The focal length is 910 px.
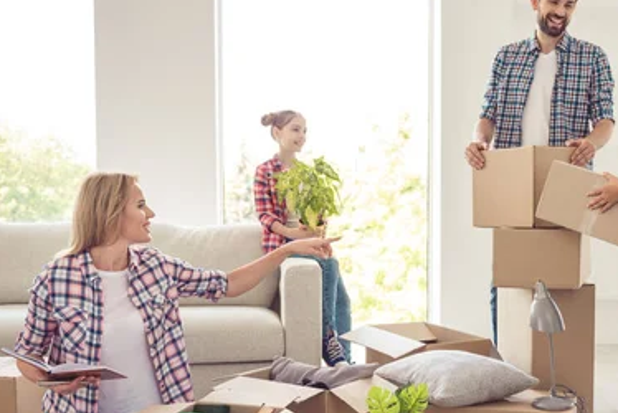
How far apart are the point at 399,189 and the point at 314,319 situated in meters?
1.96

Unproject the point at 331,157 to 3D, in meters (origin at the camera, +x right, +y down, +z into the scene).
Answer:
(0.13, -0.29, 5.36)

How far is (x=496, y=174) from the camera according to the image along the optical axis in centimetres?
311

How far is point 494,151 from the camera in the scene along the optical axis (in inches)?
122

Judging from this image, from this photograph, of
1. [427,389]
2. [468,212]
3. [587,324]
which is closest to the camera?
[427,389]

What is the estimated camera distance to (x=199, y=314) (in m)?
3.68

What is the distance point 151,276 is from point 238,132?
108 inches

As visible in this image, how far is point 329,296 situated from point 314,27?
197 cm

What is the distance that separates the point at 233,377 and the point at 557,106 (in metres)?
1.59

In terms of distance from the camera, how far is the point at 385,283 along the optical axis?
5426mm

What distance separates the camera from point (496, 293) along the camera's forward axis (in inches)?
138

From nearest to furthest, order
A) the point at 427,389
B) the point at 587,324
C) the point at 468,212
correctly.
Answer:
the point at 427,389 < the point at 587,324 < the point at 468,212

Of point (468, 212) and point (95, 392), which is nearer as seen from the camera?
point (95, 392)

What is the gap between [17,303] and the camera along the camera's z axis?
4044 millimetres

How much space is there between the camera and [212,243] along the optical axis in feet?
13.6

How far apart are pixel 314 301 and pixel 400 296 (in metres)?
1.92

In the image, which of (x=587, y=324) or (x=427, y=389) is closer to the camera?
(x=427, y=389)

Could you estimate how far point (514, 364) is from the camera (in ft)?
10.5

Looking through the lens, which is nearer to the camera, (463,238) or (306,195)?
(306,195)

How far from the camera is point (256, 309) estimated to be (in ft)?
12.7

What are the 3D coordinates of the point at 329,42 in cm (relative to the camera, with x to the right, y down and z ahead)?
(12, -96, 538)

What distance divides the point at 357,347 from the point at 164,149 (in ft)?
5.28

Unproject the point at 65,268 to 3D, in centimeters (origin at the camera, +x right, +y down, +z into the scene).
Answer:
(-68, 17, 259)
